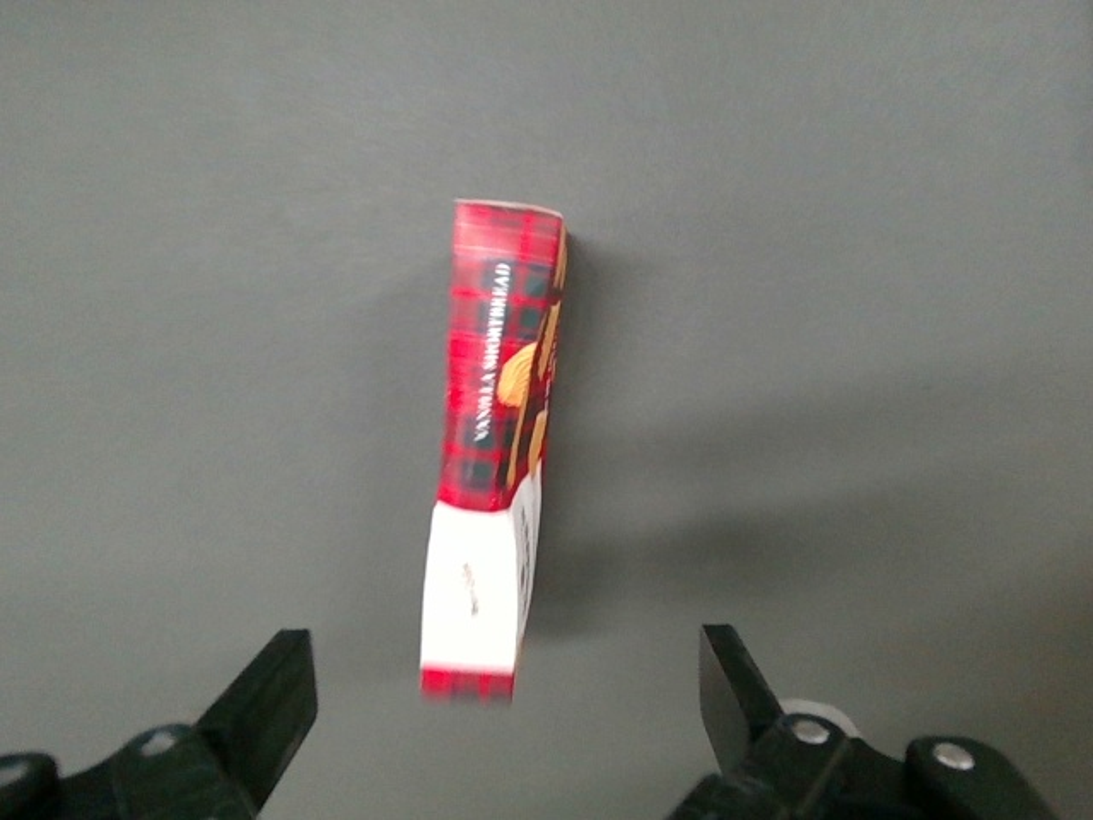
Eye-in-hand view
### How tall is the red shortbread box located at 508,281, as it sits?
4.2 inches

